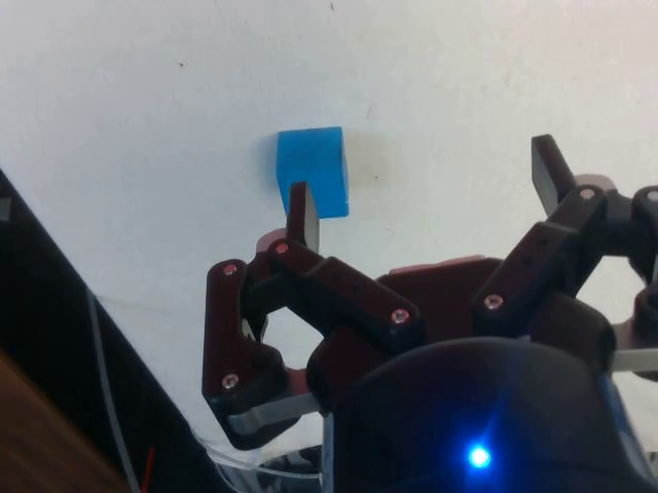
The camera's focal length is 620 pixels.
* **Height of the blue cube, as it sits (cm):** 5.1
